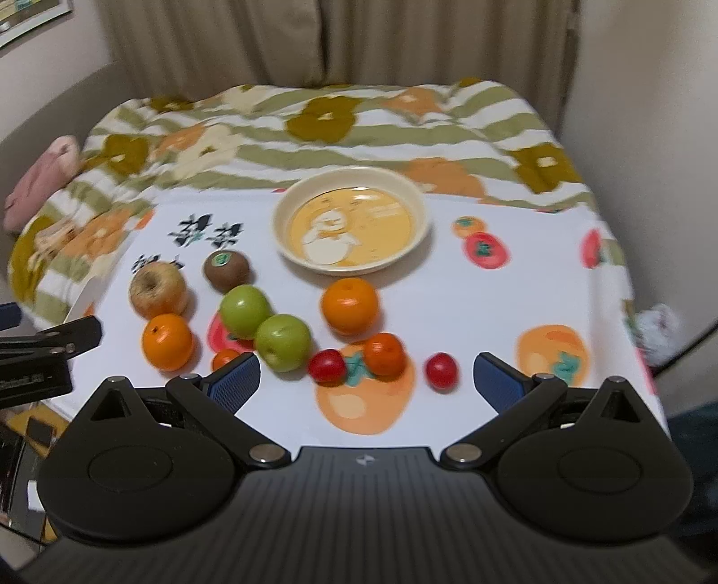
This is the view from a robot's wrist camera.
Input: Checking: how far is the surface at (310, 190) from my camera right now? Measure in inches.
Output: The camera is 18.4 in from the surface at (310, 190).
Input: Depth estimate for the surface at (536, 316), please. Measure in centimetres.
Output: About 33.9 cm.
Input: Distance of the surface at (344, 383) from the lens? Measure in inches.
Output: Maybe 12.1 in.
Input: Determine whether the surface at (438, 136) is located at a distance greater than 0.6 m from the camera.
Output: Yes.
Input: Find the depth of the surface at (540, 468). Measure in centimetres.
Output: Depth: 4.7 cm.
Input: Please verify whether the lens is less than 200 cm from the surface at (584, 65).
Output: Yes.
